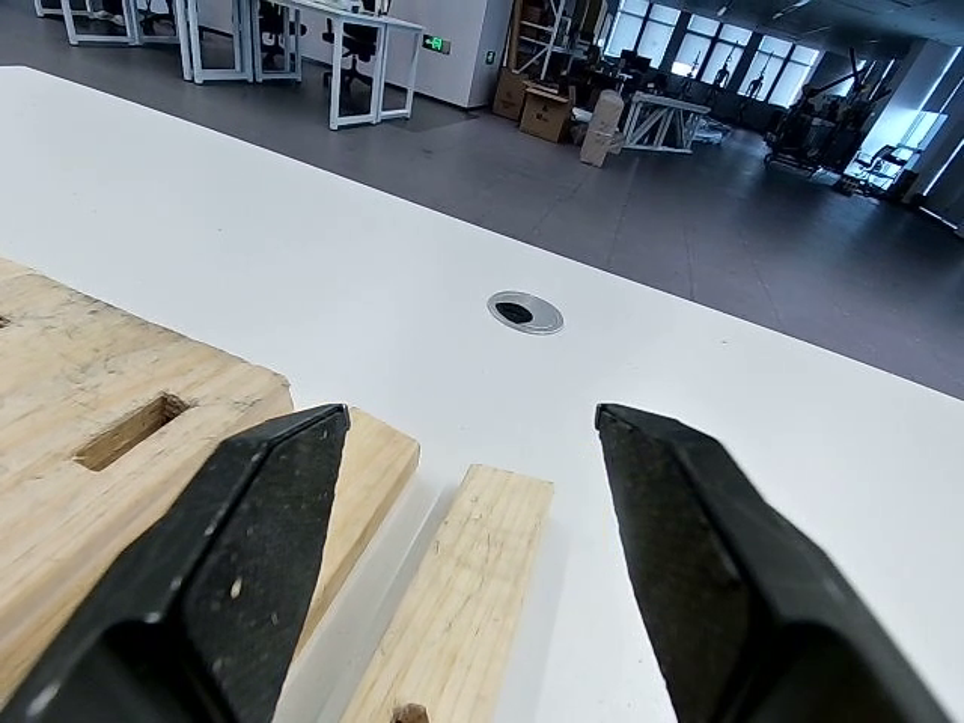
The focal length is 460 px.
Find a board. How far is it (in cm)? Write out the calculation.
Location: (440, 658)
Edges: (410, 584), (513, 635)
Span in pixels = sqrt((513 - 410)^2 + (635 - 584)^2) = 115 px
Actual span ≈ 3.5 cm
Depth = focal length * actual span / span in pixels = 460 * 3.5 / 115 = 14.0 cm
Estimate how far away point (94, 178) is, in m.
0.37
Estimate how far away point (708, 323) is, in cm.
38.7
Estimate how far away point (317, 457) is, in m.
0.09
